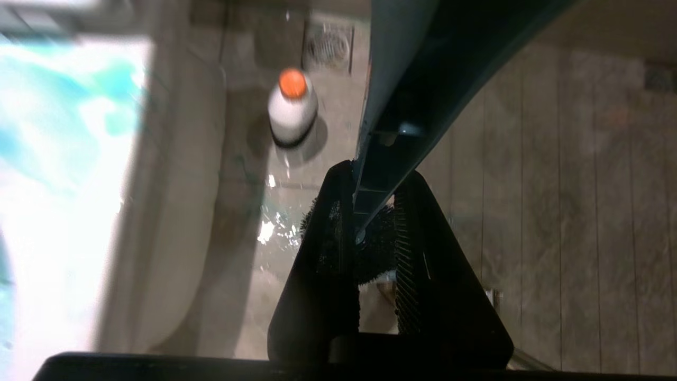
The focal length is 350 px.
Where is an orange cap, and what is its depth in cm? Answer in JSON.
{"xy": [292, 80], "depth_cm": 40.2}
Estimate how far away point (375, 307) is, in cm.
63.1
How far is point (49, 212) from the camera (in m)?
0.229
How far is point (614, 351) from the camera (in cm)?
66.0
